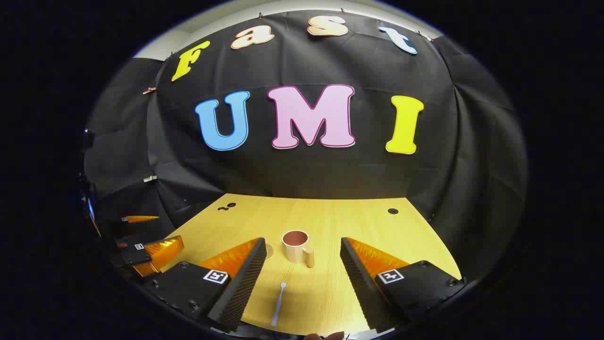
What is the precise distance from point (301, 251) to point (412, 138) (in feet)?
2.209

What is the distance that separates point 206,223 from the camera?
0.567m

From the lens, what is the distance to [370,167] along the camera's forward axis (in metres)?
0.645

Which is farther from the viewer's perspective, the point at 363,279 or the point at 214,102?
the point at 214,102

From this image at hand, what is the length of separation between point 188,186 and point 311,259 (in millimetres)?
920

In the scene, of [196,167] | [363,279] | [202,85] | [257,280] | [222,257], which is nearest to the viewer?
[363,279]

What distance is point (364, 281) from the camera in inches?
2.72

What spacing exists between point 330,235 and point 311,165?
34.9 cm

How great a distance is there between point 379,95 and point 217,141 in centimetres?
80.2

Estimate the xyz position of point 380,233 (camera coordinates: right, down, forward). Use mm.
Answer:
(275, 239, 461)

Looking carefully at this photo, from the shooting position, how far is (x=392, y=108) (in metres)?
0.511

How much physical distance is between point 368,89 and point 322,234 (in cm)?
66.9

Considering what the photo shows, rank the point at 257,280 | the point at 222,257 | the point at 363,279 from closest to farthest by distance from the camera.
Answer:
the point at 363,279 → the point at 222,257 → the point at 257,280

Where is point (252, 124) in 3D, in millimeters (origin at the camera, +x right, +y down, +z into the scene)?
(-229, -254, 632)

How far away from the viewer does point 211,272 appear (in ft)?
0.208

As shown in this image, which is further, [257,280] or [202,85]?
[202,85]

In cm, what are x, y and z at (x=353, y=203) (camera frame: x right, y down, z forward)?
(24.4, 16.0, 69.8)

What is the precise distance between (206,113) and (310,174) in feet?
2.129

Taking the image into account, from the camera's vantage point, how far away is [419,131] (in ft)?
1.706

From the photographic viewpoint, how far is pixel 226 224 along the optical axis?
22.51 inches

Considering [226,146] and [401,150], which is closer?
[401,150]

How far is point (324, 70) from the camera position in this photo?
0.488 metres

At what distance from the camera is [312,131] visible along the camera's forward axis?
0.612 m
